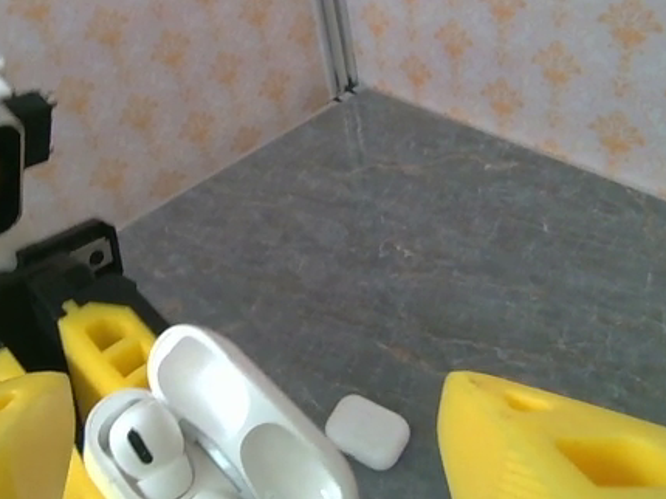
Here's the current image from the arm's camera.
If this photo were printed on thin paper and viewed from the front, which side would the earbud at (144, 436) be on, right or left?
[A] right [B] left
B
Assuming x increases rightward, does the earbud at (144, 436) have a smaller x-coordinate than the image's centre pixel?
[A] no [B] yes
B
